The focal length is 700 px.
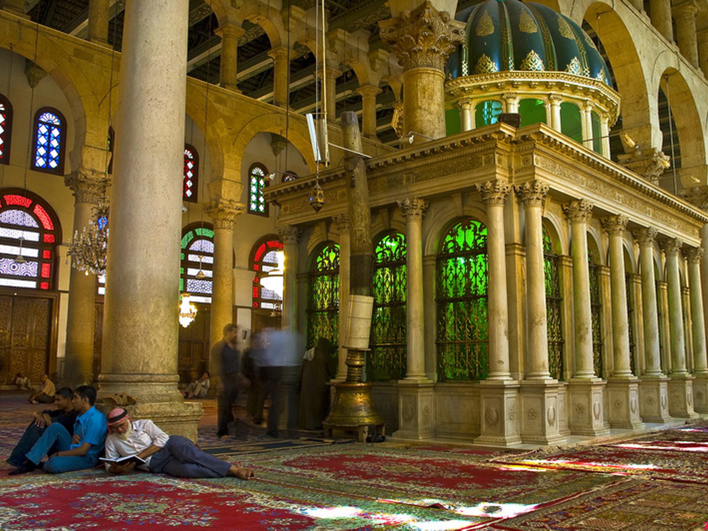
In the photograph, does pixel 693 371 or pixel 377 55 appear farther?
pixel 377 55

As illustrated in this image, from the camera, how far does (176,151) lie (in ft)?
22.3

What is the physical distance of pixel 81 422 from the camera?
5927mm

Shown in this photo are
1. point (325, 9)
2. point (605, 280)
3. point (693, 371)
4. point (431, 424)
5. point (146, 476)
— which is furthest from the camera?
point (325, 9)

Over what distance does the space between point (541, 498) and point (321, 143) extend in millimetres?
6111

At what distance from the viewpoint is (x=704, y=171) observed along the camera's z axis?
61.5 feet

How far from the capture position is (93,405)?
6.09 m

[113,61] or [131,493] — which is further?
[113,61]

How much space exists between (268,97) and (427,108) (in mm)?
15891

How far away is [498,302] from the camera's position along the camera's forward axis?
9041 mm

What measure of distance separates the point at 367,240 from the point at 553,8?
739 centimetres

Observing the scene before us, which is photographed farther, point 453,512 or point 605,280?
point 605,280

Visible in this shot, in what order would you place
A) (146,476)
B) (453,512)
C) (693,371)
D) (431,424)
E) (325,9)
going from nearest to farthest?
(453,512), (146,476), (431,424), (693,371), (325,9)

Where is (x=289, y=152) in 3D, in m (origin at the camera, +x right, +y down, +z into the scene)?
(-2.49, -4.35, 27.10)

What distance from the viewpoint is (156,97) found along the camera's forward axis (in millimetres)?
6682

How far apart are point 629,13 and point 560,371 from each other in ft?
32.6

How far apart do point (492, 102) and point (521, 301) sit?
4.32 m

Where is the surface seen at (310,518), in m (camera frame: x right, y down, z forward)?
(-0.27, 1.56, 4.34)

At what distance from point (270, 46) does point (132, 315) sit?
18.0m

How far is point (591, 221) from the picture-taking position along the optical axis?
37.1ft

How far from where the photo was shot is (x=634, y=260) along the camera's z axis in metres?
12.8

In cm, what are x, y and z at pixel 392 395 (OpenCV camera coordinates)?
(56, 189, 1019)

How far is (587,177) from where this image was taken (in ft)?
34.5
